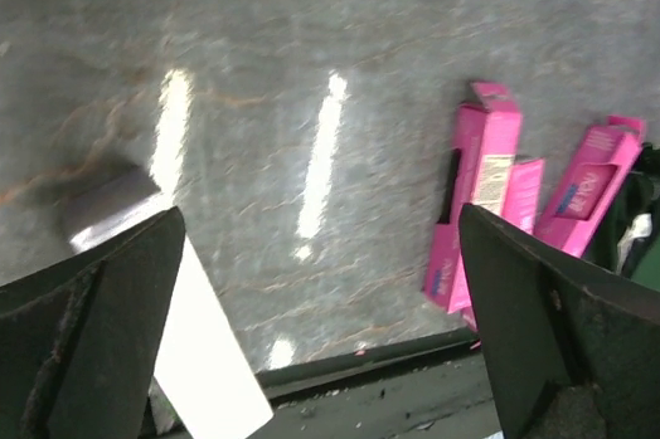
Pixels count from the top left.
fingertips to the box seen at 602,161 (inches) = 16.2
